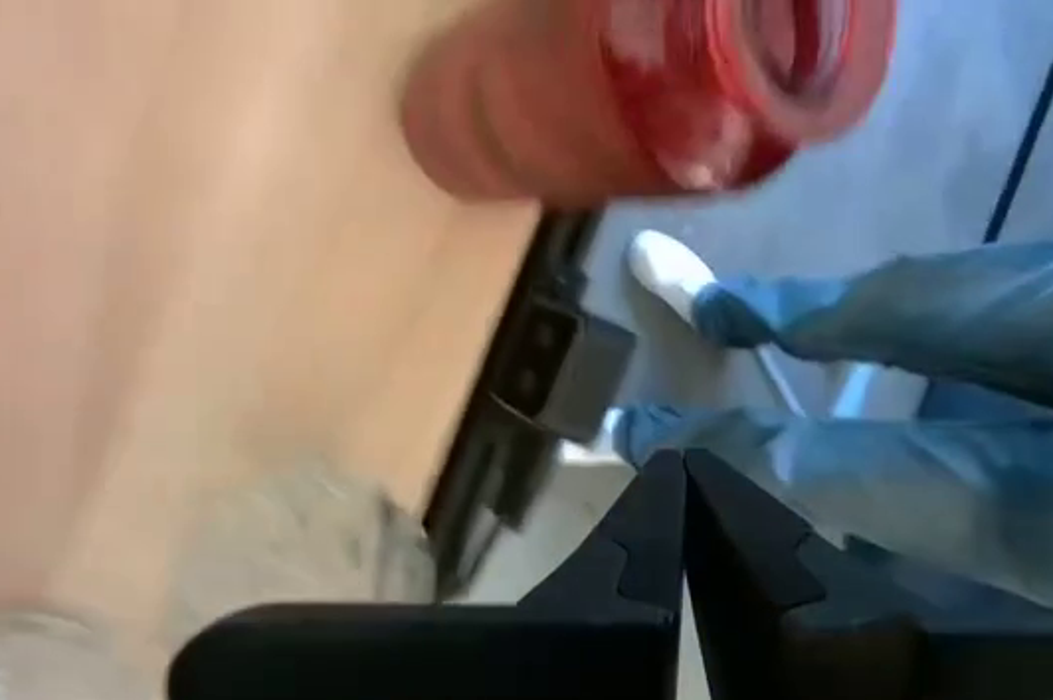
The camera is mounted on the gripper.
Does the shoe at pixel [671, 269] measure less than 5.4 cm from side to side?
No
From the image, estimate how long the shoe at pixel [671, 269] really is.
A ruler laid along the shoe at pixel [671, 269] would read about 0.159 m.
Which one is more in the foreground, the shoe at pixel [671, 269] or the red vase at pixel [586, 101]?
Of the shoe at pixel [671, 269] and the red vase at pixel [586, 101], nearest the camera position is the red vase.
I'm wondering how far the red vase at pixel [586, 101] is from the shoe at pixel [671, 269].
Measured point to point, the shoe at pixel [671, 269] and the red vase at pixel [586, 101] are 1.120 m apart.
